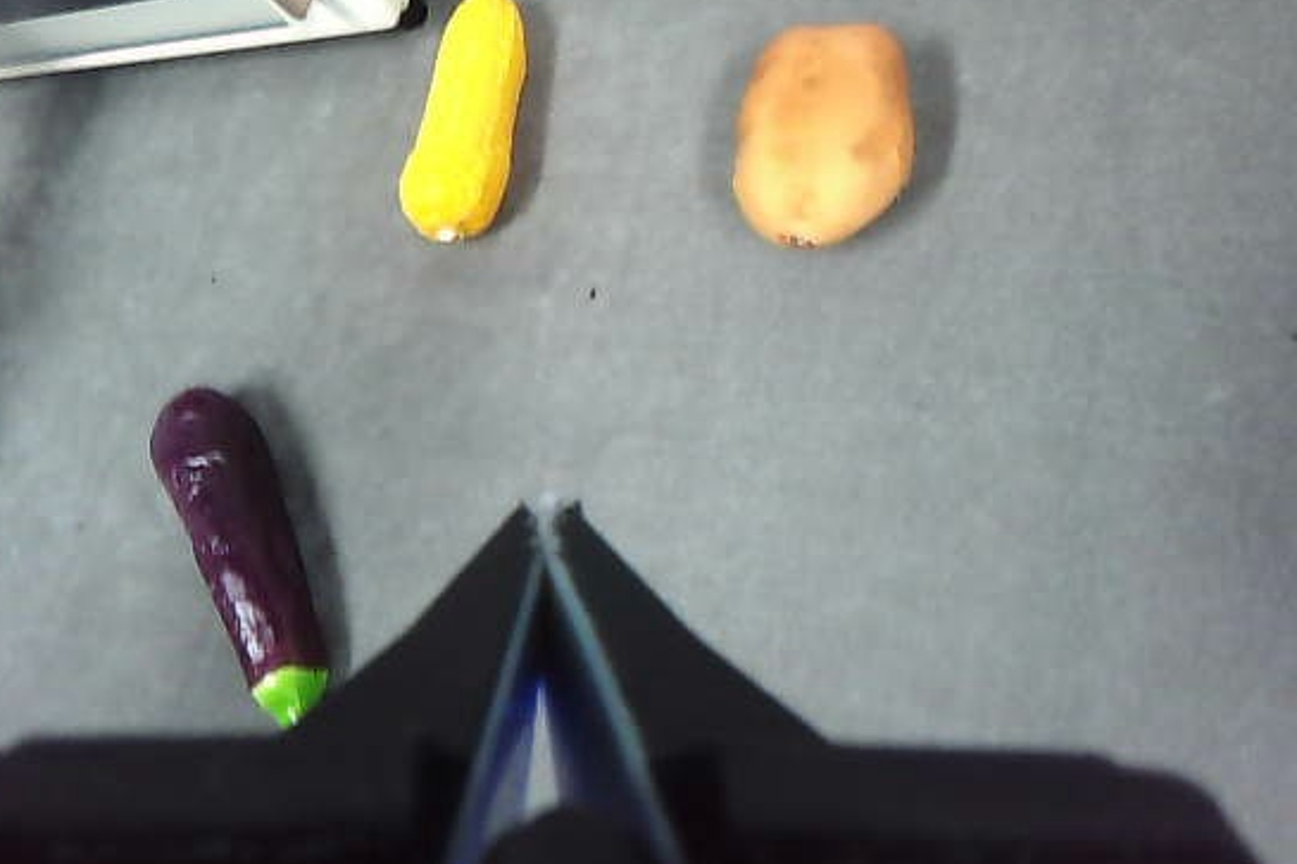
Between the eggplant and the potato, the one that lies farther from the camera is the eggplant.
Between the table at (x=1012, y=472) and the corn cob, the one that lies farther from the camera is the corn cob.
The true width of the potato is 6.3 cm.
